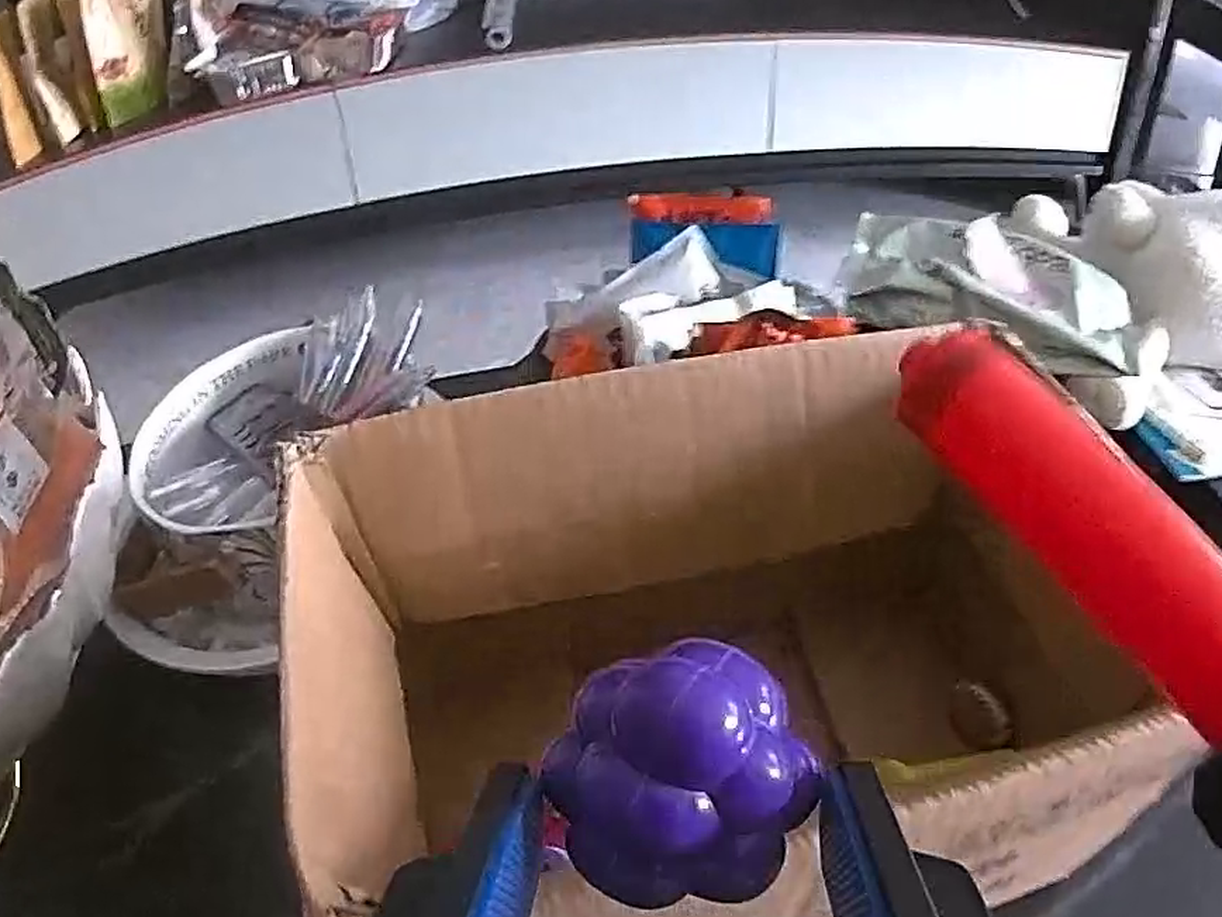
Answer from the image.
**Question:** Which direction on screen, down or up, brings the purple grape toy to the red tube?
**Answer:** up

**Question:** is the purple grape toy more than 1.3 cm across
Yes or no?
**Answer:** yes

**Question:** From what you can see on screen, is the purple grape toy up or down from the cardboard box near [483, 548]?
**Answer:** down

